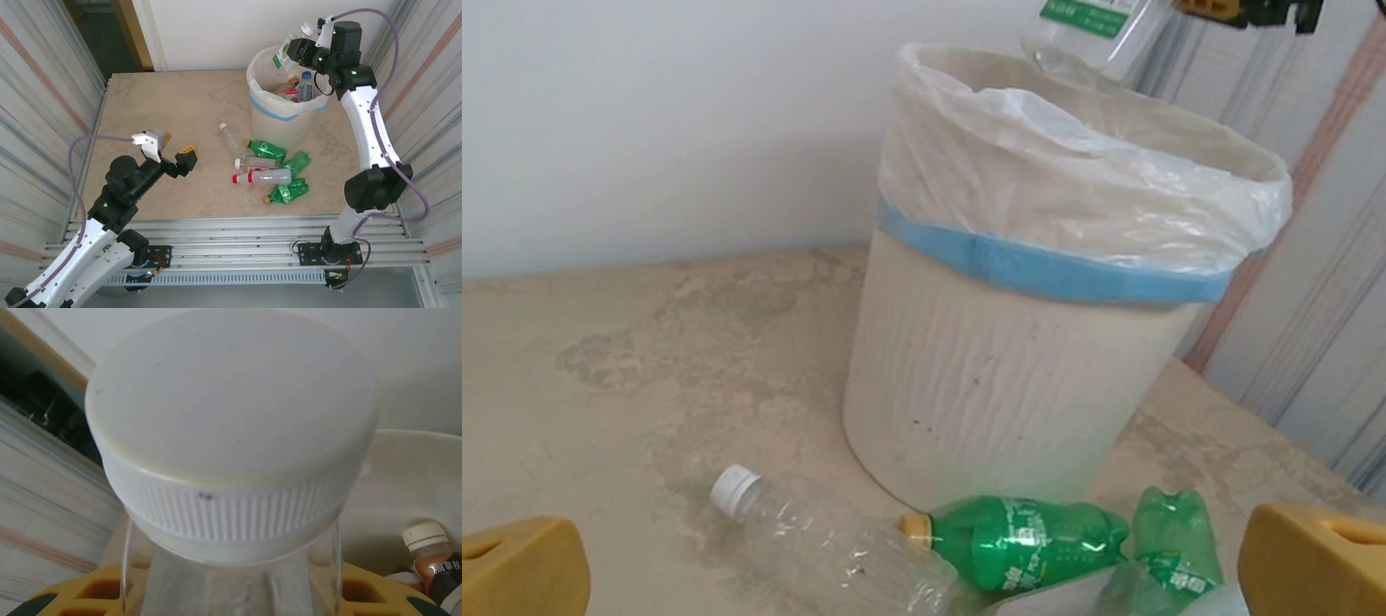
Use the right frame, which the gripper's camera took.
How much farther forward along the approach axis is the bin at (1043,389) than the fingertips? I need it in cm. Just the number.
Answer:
27.6
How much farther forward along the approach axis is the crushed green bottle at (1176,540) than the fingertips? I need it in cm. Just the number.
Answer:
26.9
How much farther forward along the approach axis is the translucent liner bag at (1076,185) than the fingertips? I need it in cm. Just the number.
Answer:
25.4
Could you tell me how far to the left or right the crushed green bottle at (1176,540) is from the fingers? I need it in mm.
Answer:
right by 190
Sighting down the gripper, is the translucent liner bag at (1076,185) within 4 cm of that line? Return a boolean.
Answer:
False
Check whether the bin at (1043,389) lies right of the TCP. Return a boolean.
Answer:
True
